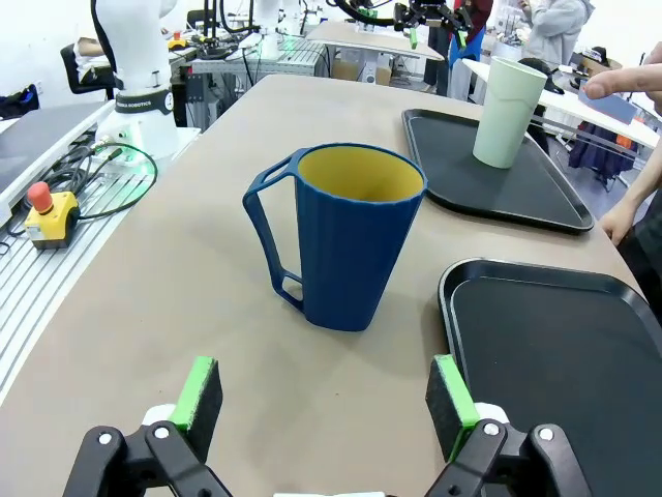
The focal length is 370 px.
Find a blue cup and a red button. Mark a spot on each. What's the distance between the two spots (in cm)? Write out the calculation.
Blue cup: pixel (368, 212), depth ~ 19.2 cm
Red button: pixel (39, 197), depth ~ 44.1 cm
Offset in the image plane ~ 46.8 cm
Depth offset = 44.1 - 19.2 = 24.9 cm
Distance = sqrt(offset in the image plane**2 + depth offset**2) = sqrt(46.8**2 + 24.9**2) = 53.0 cm
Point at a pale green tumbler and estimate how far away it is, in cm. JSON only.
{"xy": [515, 85], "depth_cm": 43.3}
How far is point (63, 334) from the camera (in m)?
0.234
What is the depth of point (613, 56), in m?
3.058
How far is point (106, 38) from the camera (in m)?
0.523
